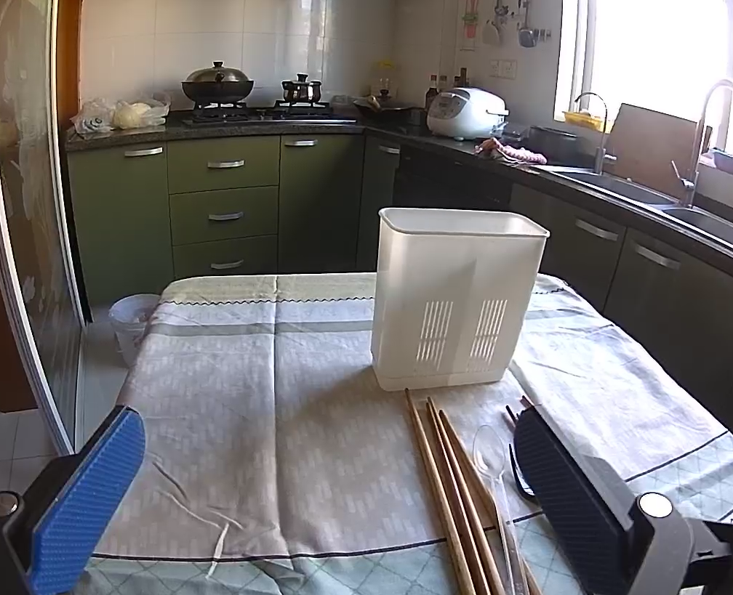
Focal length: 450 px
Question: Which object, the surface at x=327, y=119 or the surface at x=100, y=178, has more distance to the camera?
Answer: surface at x=327, y=119

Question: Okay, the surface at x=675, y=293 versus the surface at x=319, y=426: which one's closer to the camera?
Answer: surface at x=319, y=426

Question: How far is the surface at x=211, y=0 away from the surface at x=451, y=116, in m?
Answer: 1.3

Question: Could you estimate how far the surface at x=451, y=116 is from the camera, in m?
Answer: 1.6

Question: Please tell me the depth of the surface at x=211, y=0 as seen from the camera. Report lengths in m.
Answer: 1.7

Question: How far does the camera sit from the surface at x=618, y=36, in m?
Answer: 1.4

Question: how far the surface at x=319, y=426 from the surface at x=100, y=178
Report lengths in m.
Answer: 1.5

